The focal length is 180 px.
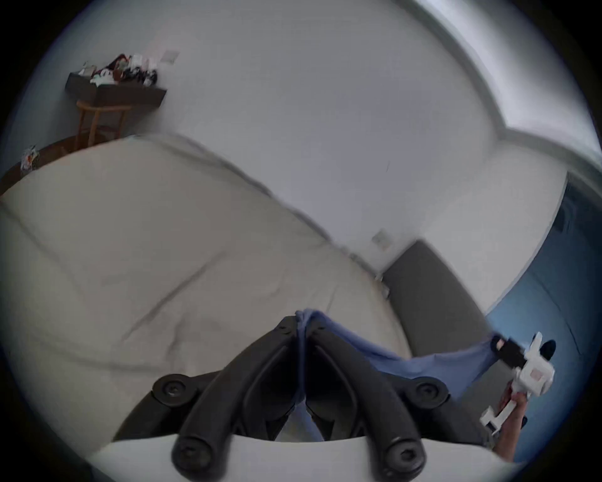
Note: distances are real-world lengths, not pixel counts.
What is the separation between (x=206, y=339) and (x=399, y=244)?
1.470 metres

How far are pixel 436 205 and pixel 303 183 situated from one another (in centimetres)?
108.9

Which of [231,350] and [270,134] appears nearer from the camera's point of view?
[231,350]

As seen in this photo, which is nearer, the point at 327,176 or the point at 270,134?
the point at 270,134

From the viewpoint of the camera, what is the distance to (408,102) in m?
0.794

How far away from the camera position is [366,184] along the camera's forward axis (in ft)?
3.642

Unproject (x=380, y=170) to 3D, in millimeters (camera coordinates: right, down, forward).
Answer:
(531, -476, 1057)

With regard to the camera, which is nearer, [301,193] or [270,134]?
[270,134]

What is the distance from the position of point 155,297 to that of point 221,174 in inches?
32.21

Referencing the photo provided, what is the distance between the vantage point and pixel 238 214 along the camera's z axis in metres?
0.757

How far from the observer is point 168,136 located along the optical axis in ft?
2.607

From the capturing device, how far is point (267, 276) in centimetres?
60.8

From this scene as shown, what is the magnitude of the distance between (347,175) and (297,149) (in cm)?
36.1

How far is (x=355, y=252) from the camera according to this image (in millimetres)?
1390

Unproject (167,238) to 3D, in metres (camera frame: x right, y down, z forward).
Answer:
(-0.381, -0.009, 0.419)

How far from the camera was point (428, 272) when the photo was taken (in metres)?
1.034

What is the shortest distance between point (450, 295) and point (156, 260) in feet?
4.516

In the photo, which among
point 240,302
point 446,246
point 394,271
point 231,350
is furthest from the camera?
point 394,271

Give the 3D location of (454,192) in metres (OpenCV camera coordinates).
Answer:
(1.276, -0.413, 1.093)

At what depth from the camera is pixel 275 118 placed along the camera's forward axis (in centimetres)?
89.8

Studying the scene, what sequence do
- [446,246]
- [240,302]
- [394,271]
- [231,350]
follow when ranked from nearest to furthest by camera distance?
[231,350] < [240,302] < [446,246] < [394,271]

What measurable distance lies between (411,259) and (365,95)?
1217mm

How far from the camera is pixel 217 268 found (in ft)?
1.592
